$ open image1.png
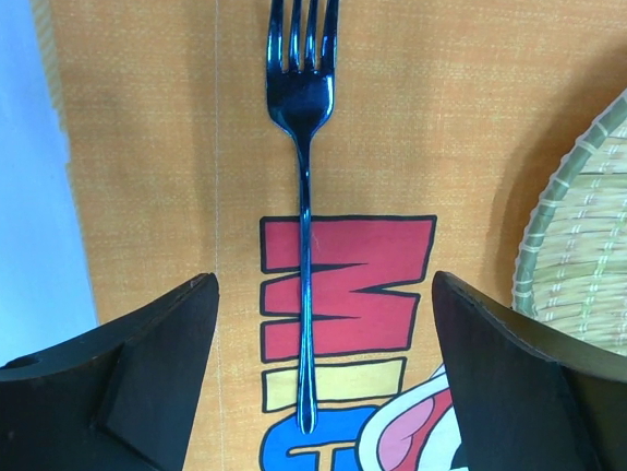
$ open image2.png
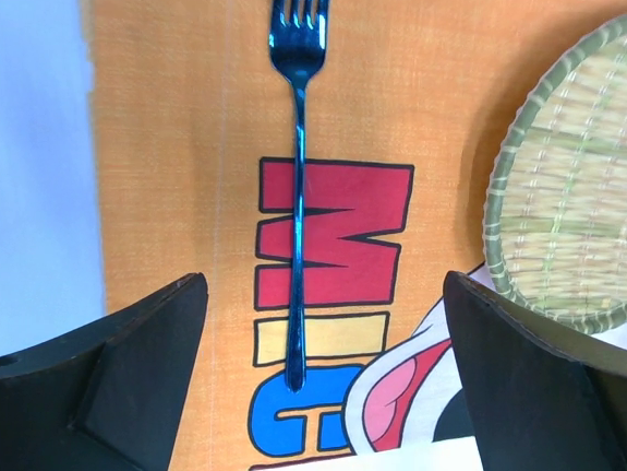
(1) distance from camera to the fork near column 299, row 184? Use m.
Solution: It's roughly 0.19 m from the lens.
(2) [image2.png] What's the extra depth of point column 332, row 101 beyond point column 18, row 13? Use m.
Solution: Roughly 0.04 m.
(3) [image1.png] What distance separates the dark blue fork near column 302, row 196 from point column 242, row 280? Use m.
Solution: It comes to 0.04 m.
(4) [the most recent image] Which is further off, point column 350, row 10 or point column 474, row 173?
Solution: My answer is point column 474, row 173.
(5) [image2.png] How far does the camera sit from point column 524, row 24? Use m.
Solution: 0.19 m.
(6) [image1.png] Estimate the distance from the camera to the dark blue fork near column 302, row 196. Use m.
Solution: Somewhere near 0.16 m.
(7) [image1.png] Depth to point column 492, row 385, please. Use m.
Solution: Close to 0.09 m.
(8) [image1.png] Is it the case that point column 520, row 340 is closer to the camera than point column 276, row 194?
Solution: yep
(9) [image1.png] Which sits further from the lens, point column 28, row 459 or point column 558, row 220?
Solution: Farther: point column 558, row 220
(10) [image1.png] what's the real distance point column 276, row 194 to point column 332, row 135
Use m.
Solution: Around 0.03 m, point to point.
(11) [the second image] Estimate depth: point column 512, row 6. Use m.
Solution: 0.19 m or so.
